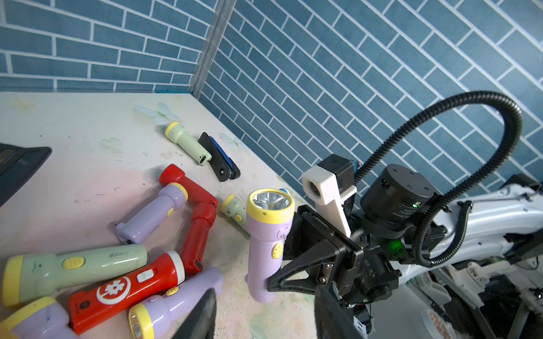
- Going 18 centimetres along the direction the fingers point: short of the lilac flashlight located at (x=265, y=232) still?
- No.
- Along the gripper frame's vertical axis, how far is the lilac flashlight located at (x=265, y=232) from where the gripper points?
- Down 3.2 centimetres.
